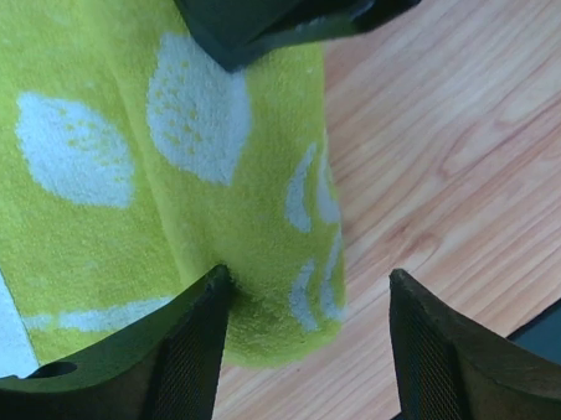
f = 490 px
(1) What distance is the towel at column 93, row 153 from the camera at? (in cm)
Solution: 14.6cm from the camera.
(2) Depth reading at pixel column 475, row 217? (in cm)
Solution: Looks like 16.9cm.
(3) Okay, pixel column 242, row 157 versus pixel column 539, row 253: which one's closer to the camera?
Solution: It's pixel column 242, row 157.
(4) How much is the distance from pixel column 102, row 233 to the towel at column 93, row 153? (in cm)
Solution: Just about 2.6cm.
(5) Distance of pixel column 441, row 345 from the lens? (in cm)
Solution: Estimated at 8.9cm.
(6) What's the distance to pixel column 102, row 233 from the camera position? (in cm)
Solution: About 15.4cm from the camera.
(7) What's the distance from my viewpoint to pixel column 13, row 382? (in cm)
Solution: It's 7.1cm away.
